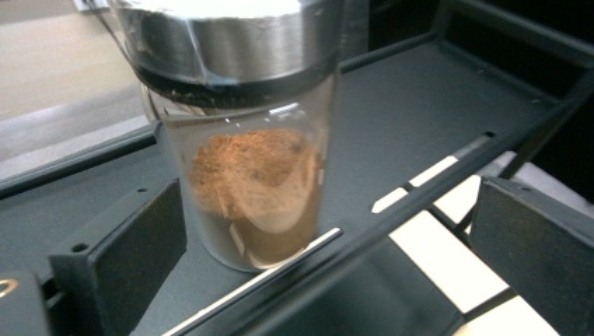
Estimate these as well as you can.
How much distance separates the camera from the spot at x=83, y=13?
1.480 meters.
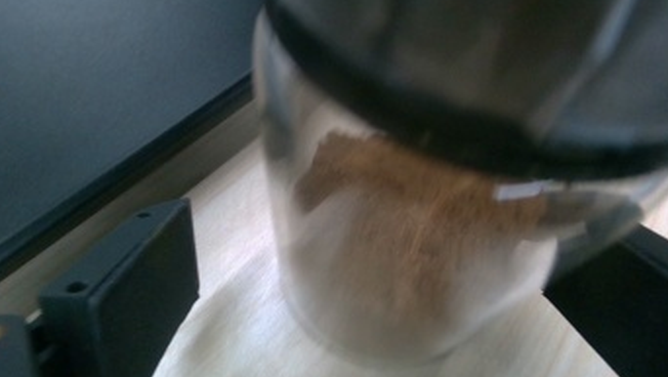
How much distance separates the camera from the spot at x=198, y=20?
0.164 meters.
